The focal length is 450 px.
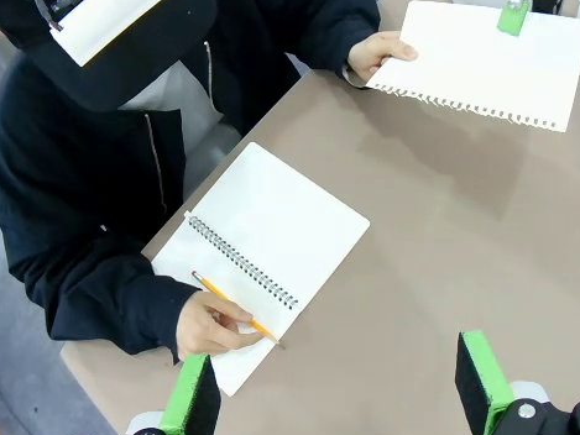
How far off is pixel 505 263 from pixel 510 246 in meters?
0.023

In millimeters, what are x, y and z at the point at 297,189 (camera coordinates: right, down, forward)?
(10, -36, 587)

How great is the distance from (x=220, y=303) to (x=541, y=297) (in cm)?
38.9

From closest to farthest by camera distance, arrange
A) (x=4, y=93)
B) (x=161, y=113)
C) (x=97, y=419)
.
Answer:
(x=4, y=93) < (x=161, y=113) < (x=97, y=419)

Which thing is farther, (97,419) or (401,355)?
(97,419)

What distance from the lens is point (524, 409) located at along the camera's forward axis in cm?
9.0

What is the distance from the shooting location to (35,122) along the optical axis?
0.493 metres

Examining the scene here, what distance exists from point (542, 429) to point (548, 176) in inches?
20.63

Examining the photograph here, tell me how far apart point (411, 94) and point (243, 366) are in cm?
37.7

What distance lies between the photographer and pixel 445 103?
0.438m

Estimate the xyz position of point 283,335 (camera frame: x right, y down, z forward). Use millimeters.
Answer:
(-8, 144, 534)

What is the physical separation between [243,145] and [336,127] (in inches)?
5.28

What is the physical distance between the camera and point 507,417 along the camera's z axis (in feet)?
0.294

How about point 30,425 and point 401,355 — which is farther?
point 30,425

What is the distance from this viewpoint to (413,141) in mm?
572

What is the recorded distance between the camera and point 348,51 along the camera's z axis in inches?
21.86

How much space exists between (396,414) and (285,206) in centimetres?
29.5

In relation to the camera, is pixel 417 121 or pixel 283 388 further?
pixel 417 121

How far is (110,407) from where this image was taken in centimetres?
55.2

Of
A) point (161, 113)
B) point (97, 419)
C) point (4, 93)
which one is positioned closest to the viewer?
point (4, 93)

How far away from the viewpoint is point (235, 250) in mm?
579

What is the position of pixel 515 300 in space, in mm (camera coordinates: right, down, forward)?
(269, 100, 484)

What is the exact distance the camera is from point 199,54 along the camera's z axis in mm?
562
